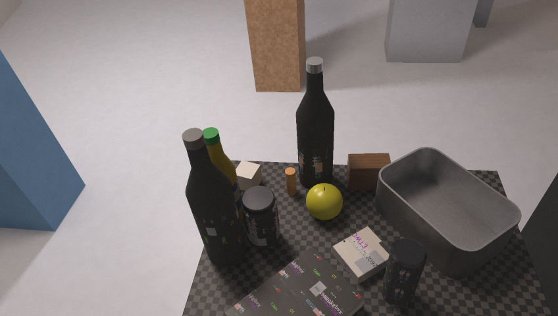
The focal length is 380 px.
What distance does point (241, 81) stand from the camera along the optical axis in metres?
2.910

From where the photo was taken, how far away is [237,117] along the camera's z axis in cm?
258.8

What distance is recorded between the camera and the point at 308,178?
82.9 cm

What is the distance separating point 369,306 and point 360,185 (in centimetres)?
26.2

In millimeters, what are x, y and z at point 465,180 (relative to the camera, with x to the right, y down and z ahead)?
(367, 43, 751)

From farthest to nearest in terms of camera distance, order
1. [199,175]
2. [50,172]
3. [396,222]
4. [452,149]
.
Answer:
[452,149]
[50,172]
[396,222]
[199,175]

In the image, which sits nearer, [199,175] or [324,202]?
[199,175]

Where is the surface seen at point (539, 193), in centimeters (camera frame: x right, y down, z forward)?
(132.8, 17.9, 194.5)

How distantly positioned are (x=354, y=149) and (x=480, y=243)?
1.575m

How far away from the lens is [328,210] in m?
0.748

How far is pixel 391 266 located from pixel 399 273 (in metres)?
0.014

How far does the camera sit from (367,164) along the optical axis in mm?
799

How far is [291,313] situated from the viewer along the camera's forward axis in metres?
0.626

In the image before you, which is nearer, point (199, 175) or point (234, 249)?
point (199, 175)

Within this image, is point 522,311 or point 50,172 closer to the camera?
point 522,311

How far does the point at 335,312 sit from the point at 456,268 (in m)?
0.225

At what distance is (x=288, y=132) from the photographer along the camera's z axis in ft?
7.985

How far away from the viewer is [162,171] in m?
2.262

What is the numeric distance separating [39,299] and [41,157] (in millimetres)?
665

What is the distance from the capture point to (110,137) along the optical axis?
8.314ft

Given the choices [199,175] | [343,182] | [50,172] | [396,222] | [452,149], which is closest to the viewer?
[199,175]

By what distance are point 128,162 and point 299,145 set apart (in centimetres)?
182.9

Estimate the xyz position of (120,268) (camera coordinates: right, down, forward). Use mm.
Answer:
(-752, 522, 1809)
